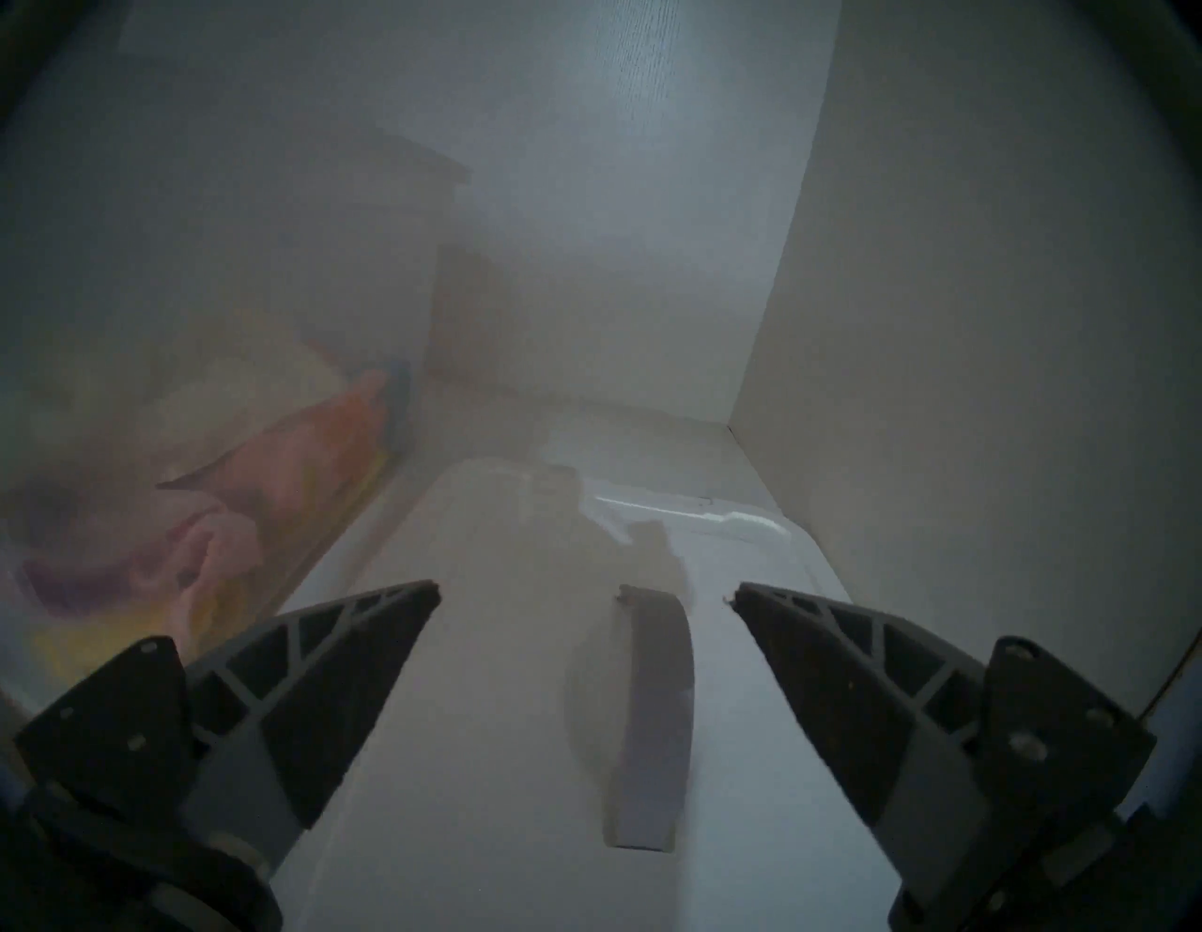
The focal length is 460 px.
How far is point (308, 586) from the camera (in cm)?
22.8
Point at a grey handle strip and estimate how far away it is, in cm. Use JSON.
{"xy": [657, 745], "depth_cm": 15.2}
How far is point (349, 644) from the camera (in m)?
0.075
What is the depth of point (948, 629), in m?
0.211
